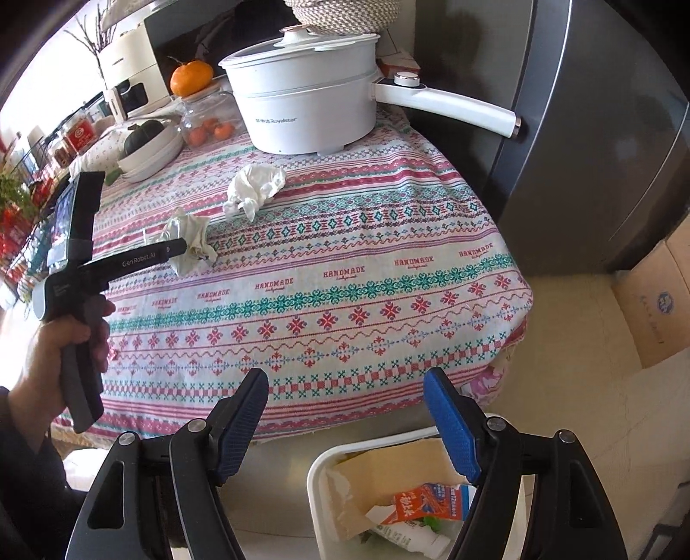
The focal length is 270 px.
Q: Which has the larger depth value, the spot at <208, 131> or the bin located at <319, 483>?
A: The spot at <208, 131>
Q: whats closer to the camera the spot at <360, 244> or the spot at <230, 160>
A: The spot at <360, 244>
Q: depth from camera for the spot at <442, 336>
A: About 210 millimeters
Q: Please tell me the depth of the spot at <226, 313> as seen from the camera.
A: About 246 millimeters
